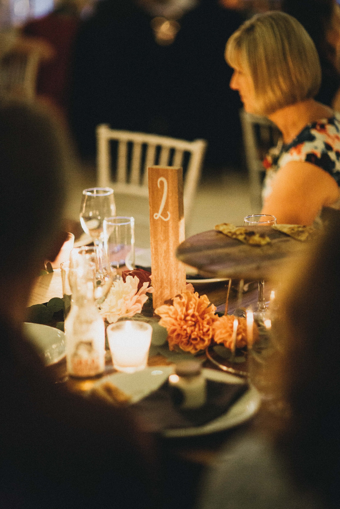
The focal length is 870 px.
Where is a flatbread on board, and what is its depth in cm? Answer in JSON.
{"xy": [243, 234], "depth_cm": 149.9}
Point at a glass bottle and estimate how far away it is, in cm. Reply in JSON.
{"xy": [84, 329], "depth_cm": 134.4}
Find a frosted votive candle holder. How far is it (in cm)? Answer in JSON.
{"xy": [129, 345], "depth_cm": 138.7}
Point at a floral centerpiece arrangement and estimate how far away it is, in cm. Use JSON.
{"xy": [176, 314], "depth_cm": 149.7}
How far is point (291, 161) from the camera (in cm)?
230.8
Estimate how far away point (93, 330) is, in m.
1.345
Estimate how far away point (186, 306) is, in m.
1.496
